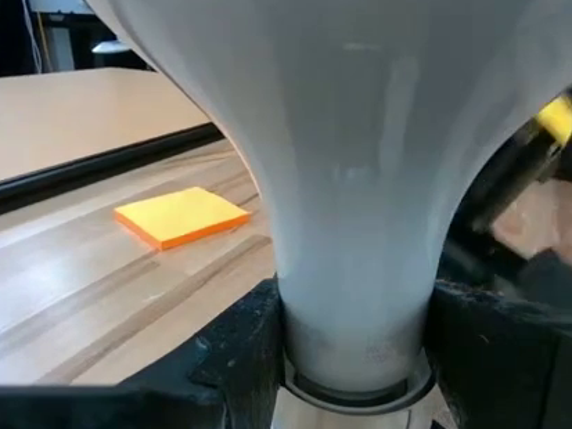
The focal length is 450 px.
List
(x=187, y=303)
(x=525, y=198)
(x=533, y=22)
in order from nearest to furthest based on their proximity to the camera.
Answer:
(x=533, y=22)
(x=187, y=303)
(x=525, y=198)

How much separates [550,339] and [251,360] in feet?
0.145

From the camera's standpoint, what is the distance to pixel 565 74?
0.191 ft

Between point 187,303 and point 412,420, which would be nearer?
point 412,420

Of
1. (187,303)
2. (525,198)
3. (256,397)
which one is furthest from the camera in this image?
(525,198)

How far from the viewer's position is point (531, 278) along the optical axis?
145 mm

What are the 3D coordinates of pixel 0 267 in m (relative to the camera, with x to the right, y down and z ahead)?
(-0.177, 0.033, 0.281)

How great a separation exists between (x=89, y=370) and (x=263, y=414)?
15.2cm

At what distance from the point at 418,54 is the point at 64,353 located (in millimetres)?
218

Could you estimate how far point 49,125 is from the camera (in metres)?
0.595

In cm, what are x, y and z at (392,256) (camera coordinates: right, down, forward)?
(1.9, 0.7, 7.9)

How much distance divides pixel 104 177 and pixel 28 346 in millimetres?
238

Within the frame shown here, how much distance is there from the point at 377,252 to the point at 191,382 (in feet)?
0.122

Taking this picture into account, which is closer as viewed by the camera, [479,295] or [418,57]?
[418,57]

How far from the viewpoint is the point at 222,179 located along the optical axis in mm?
433

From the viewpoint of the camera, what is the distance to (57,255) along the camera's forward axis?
29.7 centimetres

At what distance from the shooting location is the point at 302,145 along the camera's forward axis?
6.7 cm

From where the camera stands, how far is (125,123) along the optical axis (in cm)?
61.6

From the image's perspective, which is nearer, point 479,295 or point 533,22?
point 533,22

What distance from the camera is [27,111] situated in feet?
2.178

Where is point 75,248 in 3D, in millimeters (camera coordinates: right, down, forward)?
(-142, 23, 306)

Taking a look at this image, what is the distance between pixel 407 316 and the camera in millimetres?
88

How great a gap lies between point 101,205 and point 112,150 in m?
0.114
